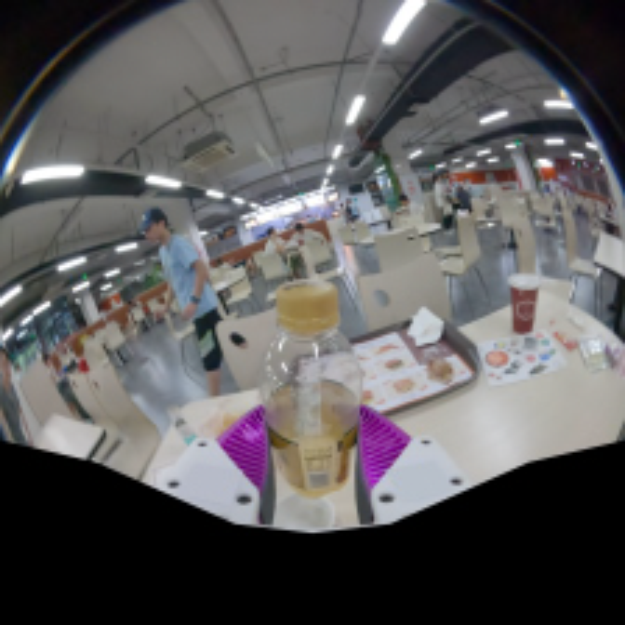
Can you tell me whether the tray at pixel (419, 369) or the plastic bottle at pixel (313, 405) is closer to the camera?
The plastic bottle.

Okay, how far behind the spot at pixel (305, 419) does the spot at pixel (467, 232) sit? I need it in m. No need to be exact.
1.5 m.

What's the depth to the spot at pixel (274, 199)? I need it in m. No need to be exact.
6.9 m.

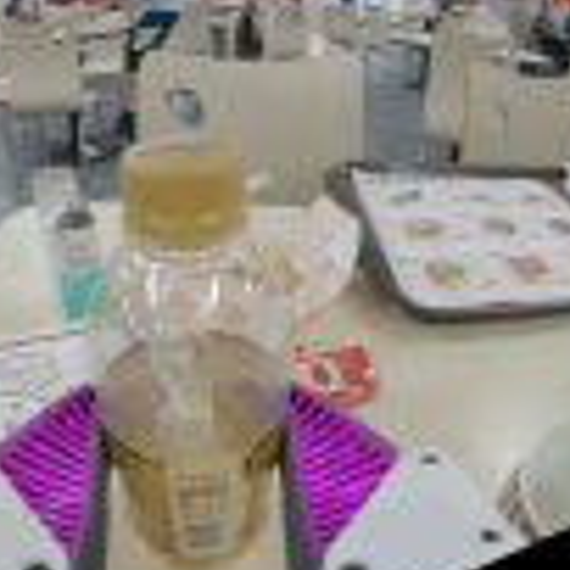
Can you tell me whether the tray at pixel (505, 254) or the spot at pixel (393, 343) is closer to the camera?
The spot at pixel (393, 343).

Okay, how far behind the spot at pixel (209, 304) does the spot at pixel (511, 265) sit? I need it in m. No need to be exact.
0.3 m.

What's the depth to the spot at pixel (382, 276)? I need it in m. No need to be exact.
0.4 m.

